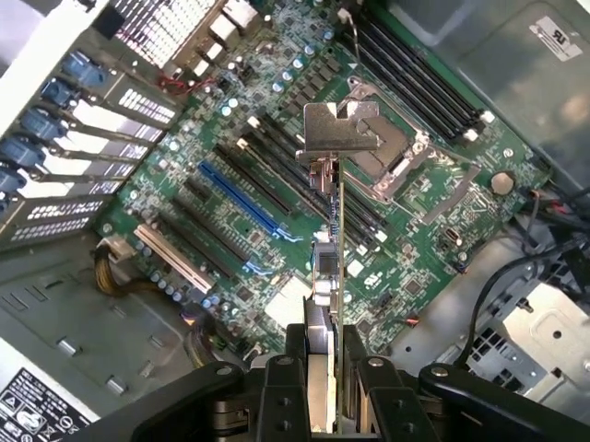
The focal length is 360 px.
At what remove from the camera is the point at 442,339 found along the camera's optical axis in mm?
354

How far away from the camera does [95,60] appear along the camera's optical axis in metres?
0.21

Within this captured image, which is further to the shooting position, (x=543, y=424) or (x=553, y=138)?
(x=553, y=138)

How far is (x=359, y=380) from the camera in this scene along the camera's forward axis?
100 millimetres

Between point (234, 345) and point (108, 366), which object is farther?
point (234, 345)

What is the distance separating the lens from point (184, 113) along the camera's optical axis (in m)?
0.33

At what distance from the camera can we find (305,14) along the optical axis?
31.2cm

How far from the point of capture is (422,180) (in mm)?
324

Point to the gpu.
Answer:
(338,239)

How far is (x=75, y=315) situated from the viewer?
0.25 meters

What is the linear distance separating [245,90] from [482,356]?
0.32m

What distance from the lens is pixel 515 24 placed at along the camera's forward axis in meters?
0.22

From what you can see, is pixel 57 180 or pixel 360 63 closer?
pixel 57 180

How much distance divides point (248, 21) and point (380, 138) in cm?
14.6

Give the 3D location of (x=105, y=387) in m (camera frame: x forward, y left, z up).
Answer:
(0.221, 0.116, -0.100)

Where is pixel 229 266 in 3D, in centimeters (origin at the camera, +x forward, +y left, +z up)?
(33.9, 6.1, -3.8)

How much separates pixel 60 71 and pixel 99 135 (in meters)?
0.05

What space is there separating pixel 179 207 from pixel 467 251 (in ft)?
0.87
